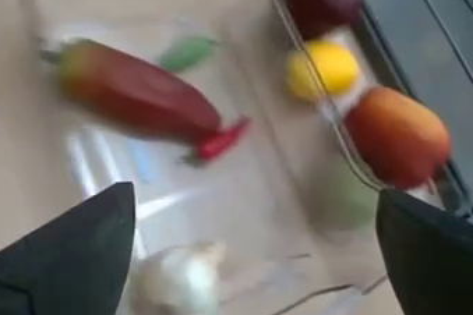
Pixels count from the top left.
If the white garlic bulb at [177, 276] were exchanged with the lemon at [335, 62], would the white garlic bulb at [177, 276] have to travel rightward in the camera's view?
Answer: yes
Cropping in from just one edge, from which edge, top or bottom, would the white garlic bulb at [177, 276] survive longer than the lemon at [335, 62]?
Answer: top
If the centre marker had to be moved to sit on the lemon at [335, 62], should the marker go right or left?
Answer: right
